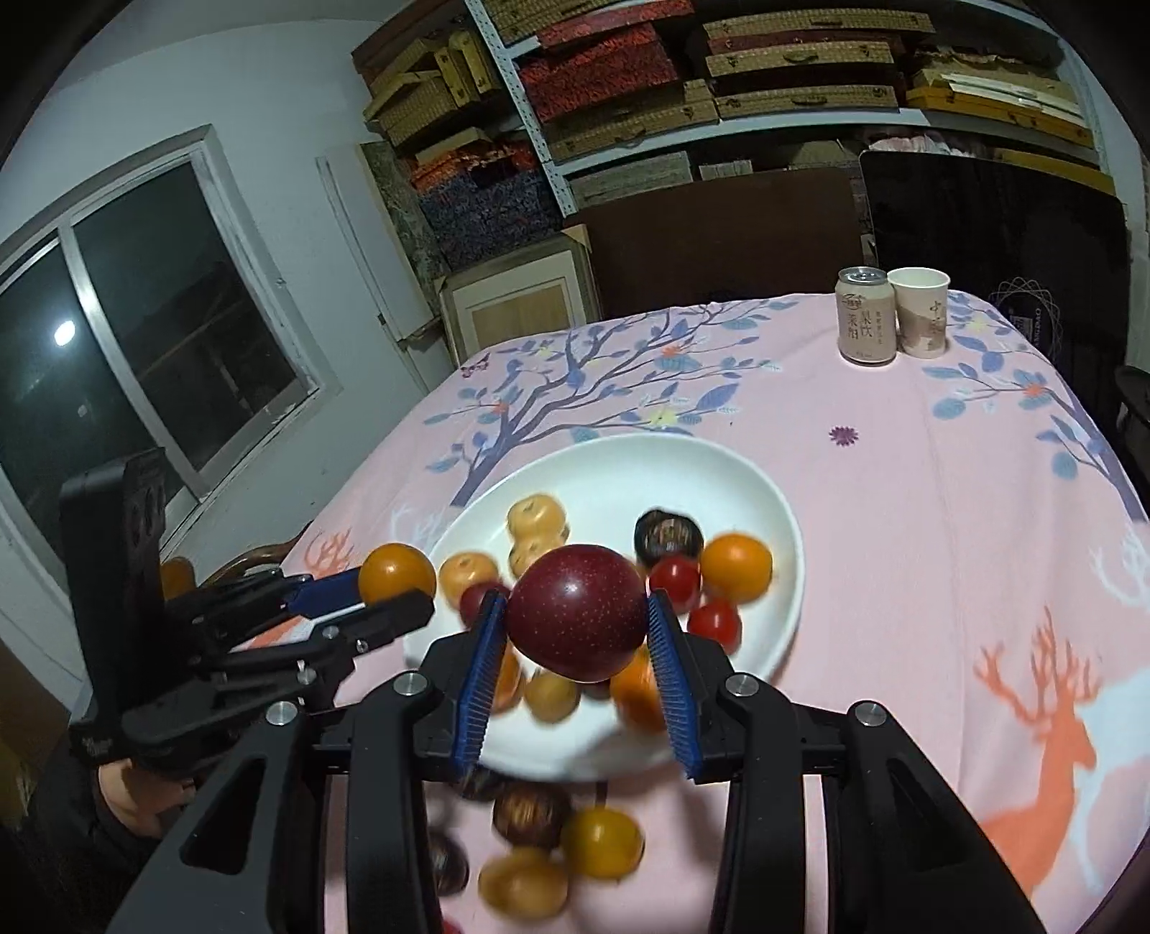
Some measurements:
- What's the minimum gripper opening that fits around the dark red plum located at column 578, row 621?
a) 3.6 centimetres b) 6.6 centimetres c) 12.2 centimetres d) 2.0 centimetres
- a)
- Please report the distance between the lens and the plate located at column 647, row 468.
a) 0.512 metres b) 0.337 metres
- b)
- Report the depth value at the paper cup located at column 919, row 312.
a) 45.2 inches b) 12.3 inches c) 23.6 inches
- b)
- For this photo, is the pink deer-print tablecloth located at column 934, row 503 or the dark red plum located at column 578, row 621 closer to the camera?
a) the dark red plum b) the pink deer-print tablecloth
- a)
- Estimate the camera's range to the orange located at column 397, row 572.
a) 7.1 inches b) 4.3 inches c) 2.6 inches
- a)
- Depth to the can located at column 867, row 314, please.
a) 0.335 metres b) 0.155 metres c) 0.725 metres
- a)
